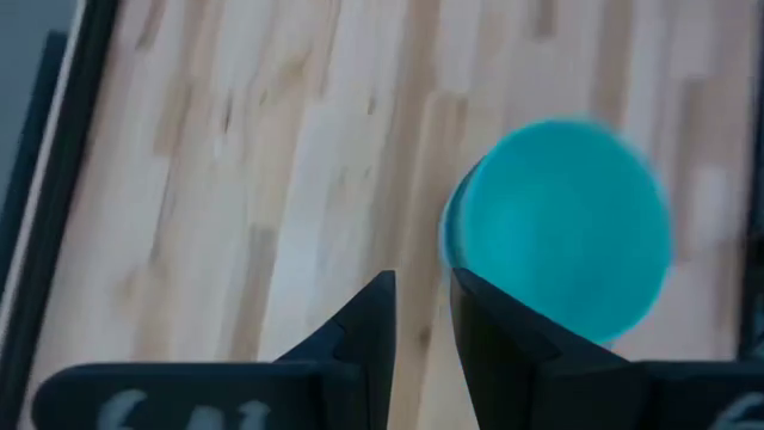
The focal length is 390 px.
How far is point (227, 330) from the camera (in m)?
0.402
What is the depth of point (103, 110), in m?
0.422
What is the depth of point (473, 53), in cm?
43.3
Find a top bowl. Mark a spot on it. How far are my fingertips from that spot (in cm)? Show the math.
Where the fingertips would meet: pixel (421, 286), depth ≈ 11.0 cm
Top bowl: pixel (564, 220), depth ≈ 29.4 cm
Ahead = object depth − fingertip depth = 29.4 − 11.0 = 18.4 cm
Right of the fingertips ≈ 12.6 cm
Down from the fingertips ≈ -1.8 cm
Distance = √(ahead² + right² + down²) = √(18.4² + 12.6² + (-1.8)²) = 22.4 cm
